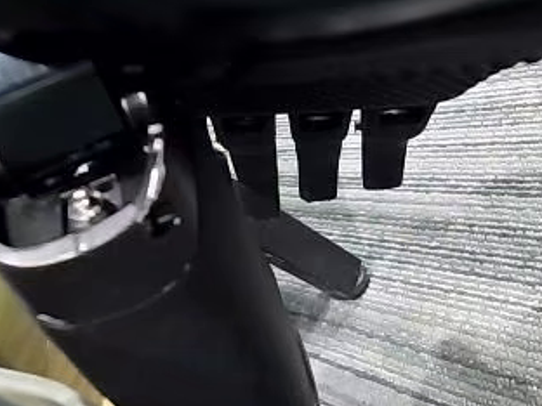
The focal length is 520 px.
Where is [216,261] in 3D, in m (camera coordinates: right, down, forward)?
(-0.008, 0.008, 0.073)

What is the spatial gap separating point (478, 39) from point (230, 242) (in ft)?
0.135

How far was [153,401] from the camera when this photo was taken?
87 millimetres

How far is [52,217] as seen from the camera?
0.212ft

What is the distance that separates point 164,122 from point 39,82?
0.048 feet

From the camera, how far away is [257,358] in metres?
0.084

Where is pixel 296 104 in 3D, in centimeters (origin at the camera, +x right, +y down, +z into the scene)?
(0.3, -1.3, 7.0)

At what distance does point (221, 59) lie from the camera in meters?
0.059

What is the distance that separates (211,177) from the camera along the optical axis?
0.074 metres

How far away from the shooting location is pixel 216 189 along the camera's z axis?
7.5cm

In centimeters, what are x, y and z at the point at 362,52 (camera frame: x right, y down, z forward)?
(1.0, -1.6, 5.7)

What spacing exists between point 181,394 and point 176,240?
34mm

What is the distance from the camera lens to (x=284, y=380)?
0.095m

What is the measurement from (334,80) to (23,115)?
3.6 cm

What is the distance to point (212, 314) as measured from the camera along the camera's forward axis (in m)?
0.076

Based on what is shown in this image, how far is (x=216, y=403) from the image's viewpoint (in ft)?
0.292

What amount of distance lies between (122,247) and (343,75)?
1.29 inches
